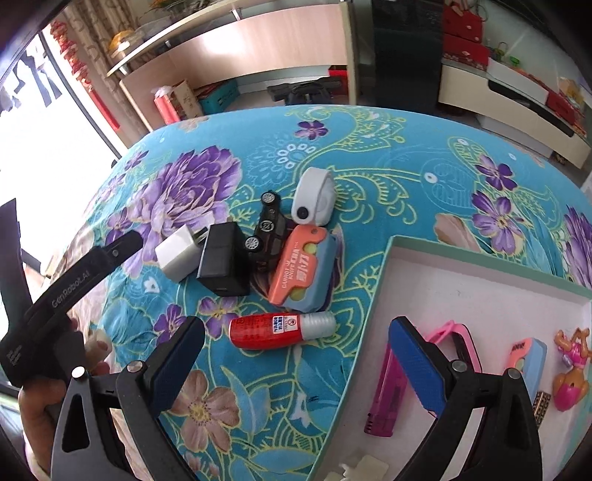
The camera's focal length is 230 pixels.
What's the length of the vector from pixel (408, 387) to pixel (279, 241)? In mm, please. Roughly is fine. Tell me briefly. Pixel (408, 387) and pixel (279, 241) are 148 millimeters apart.
What's the length of the vector from pixel (238, 258) to pixel (213, 310)? In mm, please. Roughly is fine. Tell me briefly. Pixel (238, 258) and pixel (213, 310) are 55 millimeters apart.
What's the length of the vector from pixel (147, 254) to pixel (275, 352)? In mm, please. Roughly is fine. Tell me briefly. Pixel (147, 254) and pixel (275, 352) are 191 millimeters apart.
Depth check: which is nearer the camera, pixel (147, 254) or pixel (213, 310)? Answer in a sentence. Of pixel (147, 254) and pixel (213, 310), the camera is closer to pixel (213, 310).
Guess how far pixel (391, 85) is from the lens. In mm, please. Roughly is fine. Tell me briefly. The distance between the lens and pixel (391, 85) is 807 millimeters.
Find the distance between pixel (408, 387) and the camera. In mm, please. Roughly is fine. Answer in a sentence. The distance from the camera to pixel (408, 387) comes out to 123 millimeters.
